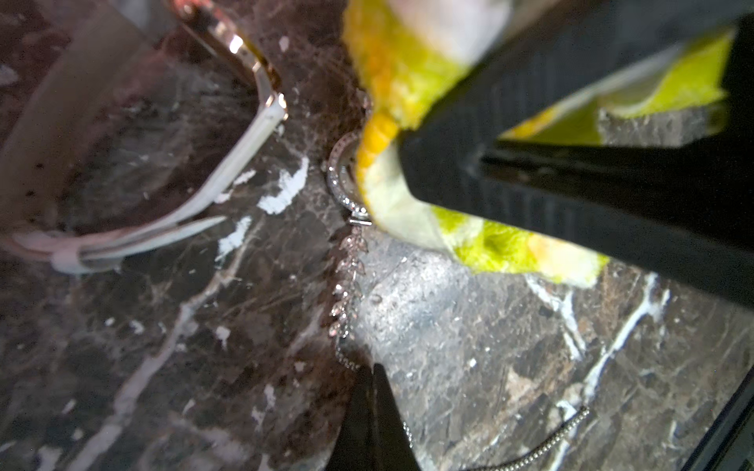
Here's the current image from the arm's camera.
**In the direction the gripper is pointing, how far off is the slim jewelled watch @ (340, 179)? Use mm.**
27

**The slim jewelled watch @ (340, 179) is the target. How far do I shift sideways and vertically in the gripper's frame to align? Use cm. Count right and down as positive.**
[-1, -6]

